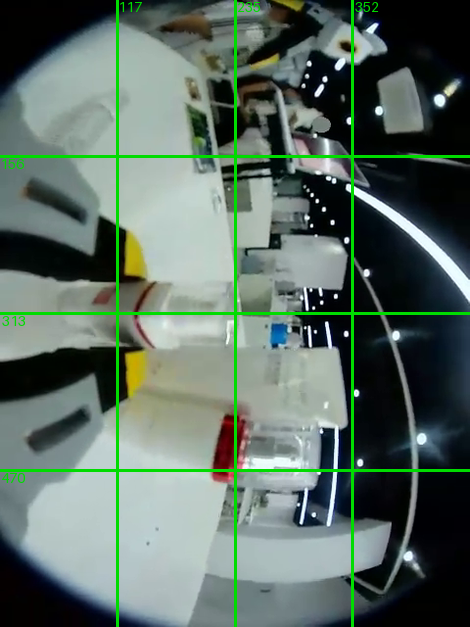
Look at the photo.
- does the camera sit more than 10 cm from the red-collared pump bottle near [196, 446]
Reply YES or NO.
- NO.
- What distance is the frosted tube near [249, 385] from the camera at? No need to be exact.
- 11 cm.
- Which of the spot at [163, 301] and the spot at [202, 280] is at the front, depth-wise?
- The spot at [163, 301].
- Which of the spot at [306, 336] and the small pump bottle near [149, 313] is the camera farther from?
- The spot at [306, 336].
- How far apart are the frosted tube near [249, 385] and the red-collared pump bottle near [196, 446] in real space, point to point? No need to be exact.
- 5 cm.
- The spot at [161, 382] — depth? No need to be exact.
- 12 cm.
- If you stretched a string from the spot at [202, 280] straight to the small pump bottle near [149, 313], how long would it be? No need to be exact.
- 29 cm.
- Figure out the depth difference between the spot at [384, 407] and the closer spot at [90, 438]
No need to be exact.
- 243 cm.
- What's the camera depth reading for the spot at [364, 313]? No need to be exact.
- 379 cm.
